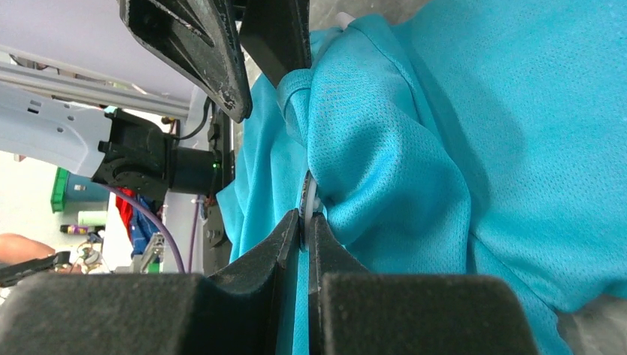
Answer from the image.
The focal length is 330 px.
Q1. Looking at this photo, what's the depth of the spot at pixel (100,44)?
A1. 60.1cm

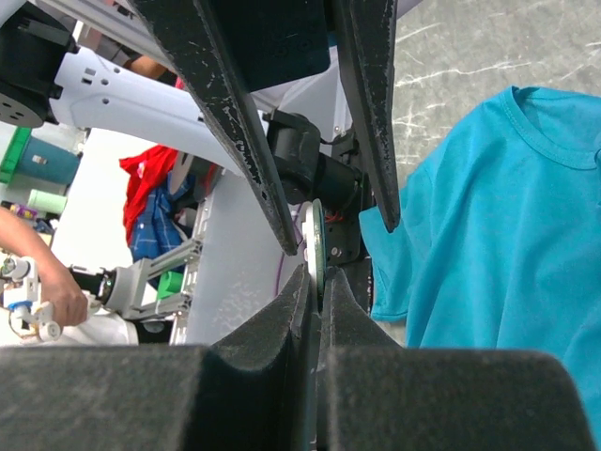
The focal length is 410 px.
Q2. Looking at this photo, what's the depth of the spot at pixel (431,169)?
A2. 41.1cm

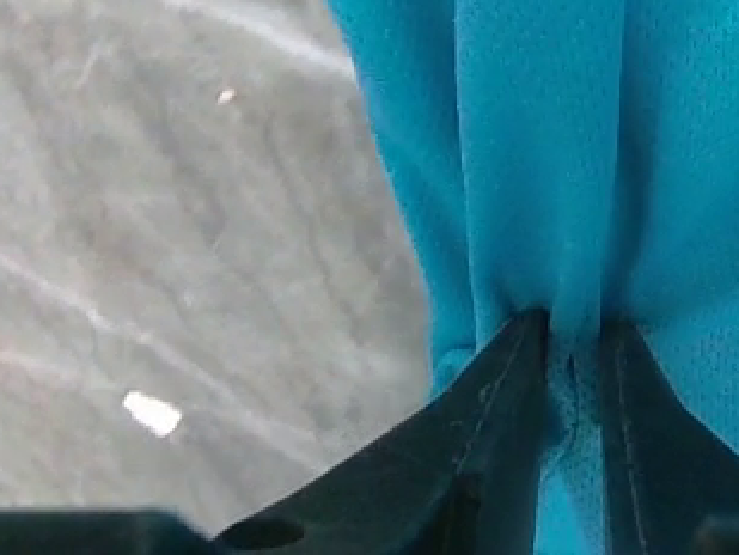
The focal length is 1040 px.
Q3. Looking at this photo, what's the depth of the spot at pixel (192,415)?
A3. 18.7cm

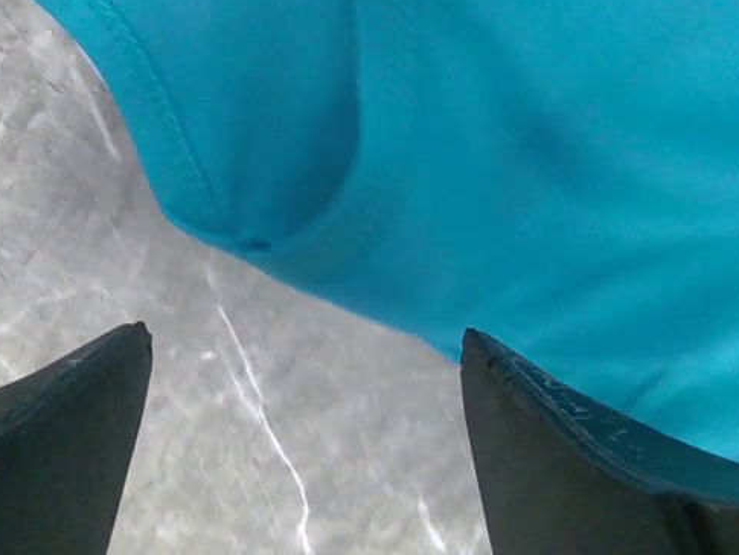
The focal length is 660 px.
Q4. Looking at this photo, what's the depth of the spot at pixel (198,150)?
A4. 16.1cm

